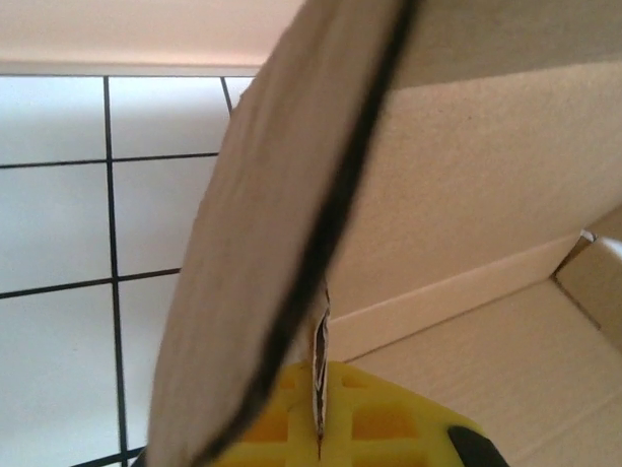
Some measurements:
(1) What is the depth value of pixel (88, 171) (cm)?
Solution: It's about 28.8 cm away.
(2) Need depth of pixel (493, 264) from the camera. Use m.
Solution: Estimated at 0.258 m.
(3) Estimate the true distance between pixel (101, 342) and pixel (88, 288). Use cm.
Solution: Around 3.6 cm.
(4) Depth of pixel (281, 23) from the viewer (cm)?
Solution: Maybe 39.3 cm.
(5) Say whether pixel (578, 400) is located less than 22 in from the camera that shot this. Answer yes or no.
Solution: Yes
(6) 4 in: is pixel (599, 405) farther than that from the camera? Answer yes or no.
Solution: Yes
